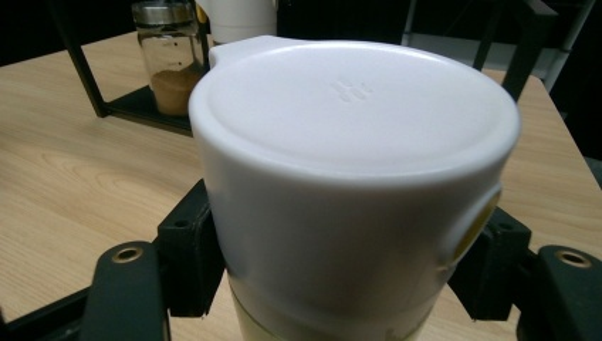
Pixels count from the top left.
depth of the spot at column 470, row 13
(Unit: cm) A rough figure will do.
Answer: 173 cm
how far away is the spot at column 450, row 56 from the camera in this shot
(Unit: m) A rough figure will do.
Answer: 1.80 m
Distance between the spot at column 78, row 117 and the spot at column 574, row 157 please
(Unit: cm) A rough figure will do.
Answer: 46 cm
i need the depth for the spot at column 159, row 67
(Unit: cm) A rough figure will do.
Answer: 27 cm
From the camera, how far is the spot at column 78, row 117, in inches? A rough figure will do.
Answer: 12 in
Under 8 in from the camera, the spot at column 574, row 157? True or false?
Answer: False
